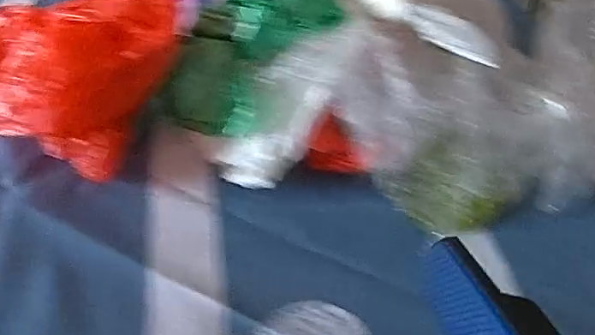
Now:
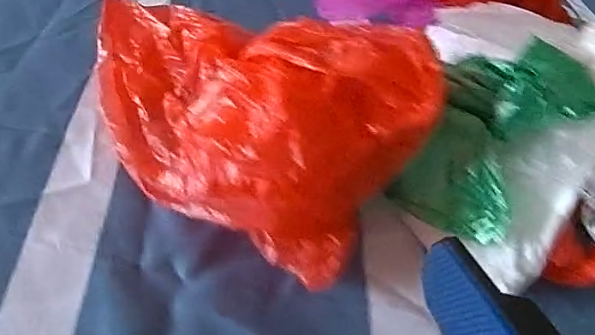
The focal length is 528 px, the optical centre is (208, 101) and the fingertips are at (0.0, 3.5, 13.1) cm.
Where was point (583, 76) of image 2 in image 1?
out of view
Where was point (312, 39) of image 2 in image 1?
[89, 3]
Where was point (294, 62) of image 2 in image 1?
[70, 18]
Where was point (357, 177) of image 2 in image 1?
[112, 89]
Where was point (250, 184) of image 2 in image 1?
[34, 100]
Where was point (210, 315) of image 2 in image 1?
[25, 210]
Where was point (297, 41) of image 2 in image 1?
[76, 5]
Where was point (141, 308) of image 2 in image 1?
out of view
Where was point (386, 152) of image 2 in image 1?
[135, 69]
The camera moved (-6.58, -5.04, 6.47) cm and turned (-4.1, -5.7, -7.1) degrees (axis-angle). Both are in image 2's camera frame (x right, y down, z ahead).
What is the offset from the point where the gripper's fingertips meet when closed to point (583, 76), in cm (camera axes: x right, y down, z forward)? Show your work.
Same point in image 1: out of view, so can't triangulate
Estimated depth ~ 18.1 cm
Right of the camera ~ 15.8 cm
Down from the camera ~ -1.1 cm
Offset = (right, down, depth) - fingertips = (15.8, -1.1, 18.1) - (0.0, 3.5, 13.1) = (15.8, -4.6, 5.0) cm
If I closed now, would that point be between the fingertips? no
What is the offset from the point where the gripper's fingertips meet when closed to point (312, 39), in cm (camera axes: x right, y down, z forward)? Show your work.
Same point in image 1: (89, 3)
Lens distortion: small
Corrected for the turn = (89, 3) rotated by (4.1, 5.7, 7.1) degrees = (157, -46)
Shift in x = 157 - 312 = -155 px
Pixels from centre = 157 - 208 = -51 px
Depth = (focal length * move right - pixels from centre * move ahead) / shift = (528 * (-6.58) - (-51) * 6.47) / (-155) = (-3474.24 - (-329.97)) / (-155) = -3144.27 / (-155) = 20.3 cm
Right of the camera = (x - centre x) * depth / focal length = (312 - 208) * 20.3 / 528 = 4.0 cm
Down from the camera = (y - centre y) * depth / focal length = (39 - 101) * 20.3 / 528 = -2.4 cm
Offset = (right, down, depth) - fingertips = (4.0, -2.4, 20.3) - (0.0, 3.5, 13.1) = (4.0, -5.9, 7.2) cm
If I closed now, would that point be between the fingertips? no
